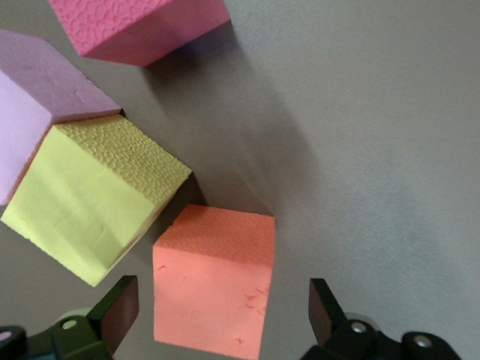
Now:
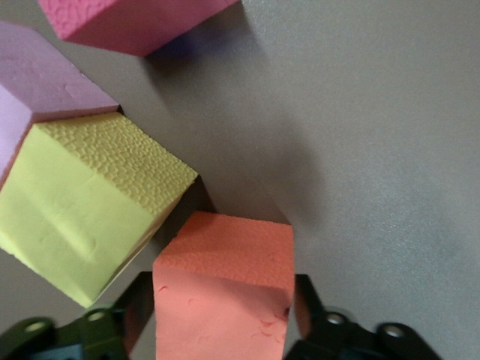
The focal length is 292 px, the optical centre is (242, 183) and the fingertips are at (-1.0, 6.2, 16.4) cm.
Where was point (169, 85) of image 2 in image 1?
[166, 91]
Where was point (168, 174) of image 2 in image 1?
[165, 170]
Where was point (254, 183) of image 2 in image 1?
[241, 179]
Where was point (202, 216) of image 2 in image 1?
[195, 208]
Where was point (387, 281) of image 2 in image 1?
[357, 266]
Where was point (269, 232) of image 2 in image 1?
[254, 222]
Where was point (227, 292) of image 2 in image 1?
[216, 270]
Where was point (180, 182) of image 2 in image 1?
[176, 177]
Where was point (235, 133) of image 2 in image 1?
[224, 135]
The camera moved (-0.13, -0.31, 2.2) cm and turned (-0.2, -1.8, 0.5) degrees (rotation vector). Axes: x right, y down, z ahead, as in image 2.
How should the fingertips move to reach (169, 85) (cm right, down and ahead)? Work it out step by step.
In image 1: (166, 91)
Lens distortion: small
Without the rotation = (166, 91) rotated by (0.2, 1.8, -0.5) degrees = (175, 91)
Disparity in x = 175 − 169 = 6 px, too small to triangulate
Estimated depth ≈ 15.8 cm
Right of the camera = (x − centre x) × depth ÷ focal length = (169 − 242) × 15.8 ÷ 292 = -4.0 cm
Down from the camera = (y − centre y) × depth ÷ focal length = (85 − 183) × 15.8 ÷ 292 = -5.3 cm
Offset = (right, down, depth) − fingertips = (-4.0, -5.3, 15.8) − (-1.0, 6.2, 16.4) = (-3.0, -11.5, -0.6) cm
Between the fingers? no
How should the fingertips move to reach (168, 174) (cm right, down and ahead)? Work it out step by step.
In image 1: (165, 170)
Lens distortion: small
Without the rotation = (165, 170) rotated by (0.2, 1.8, -0.5) degrees = (175, 170)
Disparity in x = 175 − 168 = 7 px, too small to triangulate
Estimated depth ≈ 14.9 cm
Right of the camera = (x − centre x) × depth ÷ focal length = (168 − 242) × 14.9 ÷ 292 = -3.8 cm
Down from the camera = (y − centre y) × depth ÷ focal length = (174 − 183) × 14.9 ÷ 292 = -0.5 cm
Offset = (right, down, depth) − fingertips = (-3.8, -0.5, 14.9) − (-1.0, 6.2, 16.4) = (-2.8, -6.7, -1.5) cm
Between the fingers? no
